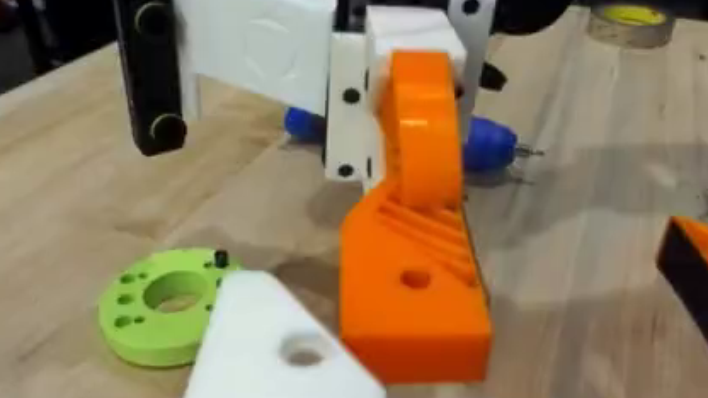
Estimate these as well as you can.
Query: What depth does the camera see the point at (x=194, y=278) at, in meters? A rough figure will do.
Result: 0.40
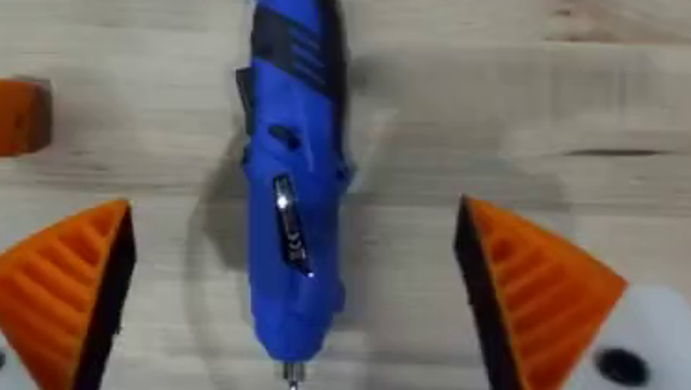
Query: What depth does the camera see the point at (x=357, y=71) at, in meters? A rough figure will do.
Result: 0.37
